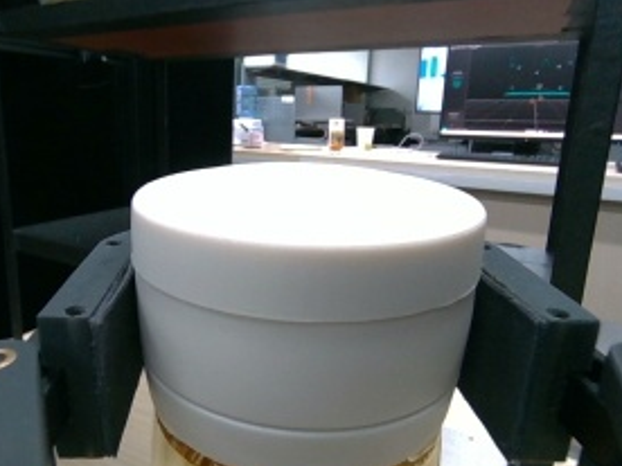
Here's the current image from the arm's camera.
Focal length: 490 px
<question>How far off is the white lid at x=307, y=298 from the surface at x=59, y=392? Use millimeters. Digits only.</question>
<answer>40</answer>
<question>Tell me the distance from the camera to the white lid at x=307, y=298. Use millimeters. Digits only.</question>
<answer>65</answer>
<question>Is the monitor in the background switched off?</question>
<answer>No, its screen is on.</answer>
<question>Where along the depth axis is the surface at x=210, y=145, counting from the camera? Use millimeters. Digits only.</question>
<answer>1663</answer>
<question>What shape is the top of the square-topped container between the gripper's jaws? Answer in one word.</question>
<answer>Round</answer>
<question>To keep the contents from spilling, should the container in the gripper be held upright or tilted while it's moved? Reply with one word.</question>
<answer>Upright</answer>
